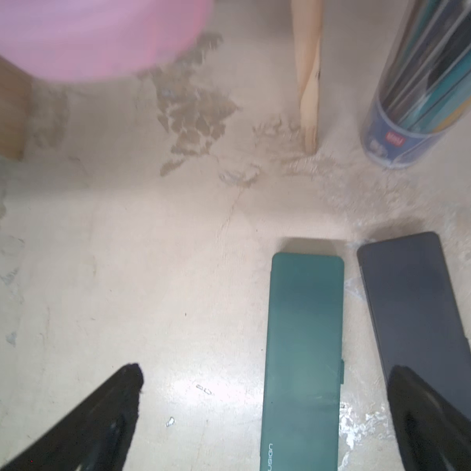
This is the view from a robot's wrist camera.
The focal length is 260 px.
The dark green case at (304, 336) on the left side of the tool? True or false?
False

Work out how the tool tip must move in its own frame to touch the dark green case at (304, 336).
Right: 1.4 inches / down: 4.2 inches / forward: 4.8 inches

